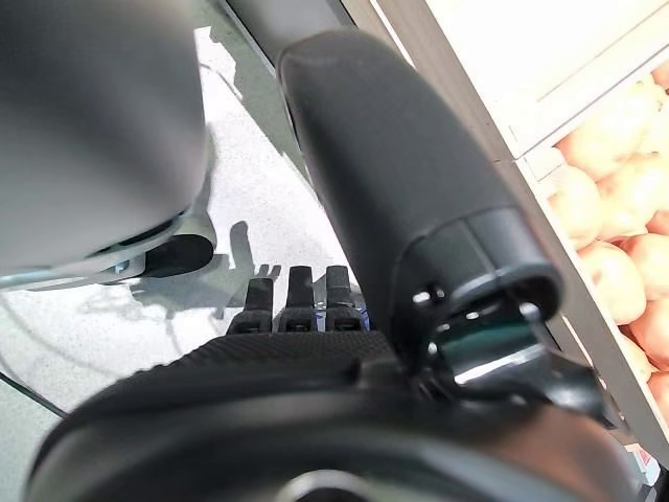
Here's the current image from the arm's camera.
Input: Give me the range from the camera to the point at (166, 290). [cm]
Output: 45
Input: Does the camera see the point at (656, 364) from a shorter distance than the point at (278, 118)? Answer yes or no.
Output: yes
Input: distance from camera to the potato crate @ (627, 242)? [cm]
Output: 26
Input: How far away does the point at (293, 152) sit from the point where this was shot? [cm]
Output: 52
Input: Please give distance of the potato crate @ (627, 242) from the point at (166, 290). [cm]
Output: 52
